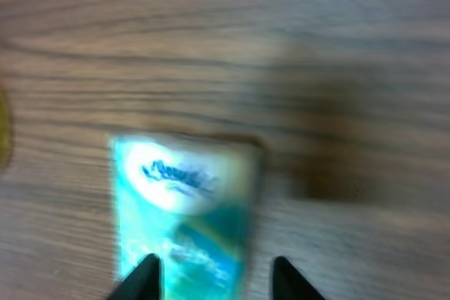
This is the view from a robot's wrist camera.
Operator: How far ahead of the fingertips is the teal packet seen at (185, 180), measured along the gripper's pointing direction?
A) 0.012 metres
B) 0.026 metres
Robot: B
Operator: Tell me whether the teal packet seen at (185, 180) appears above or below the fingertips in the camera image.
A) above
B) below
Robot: A
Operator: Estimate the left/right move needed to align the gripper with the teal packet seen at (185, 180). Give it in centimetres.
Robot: 1.4 centimetres left
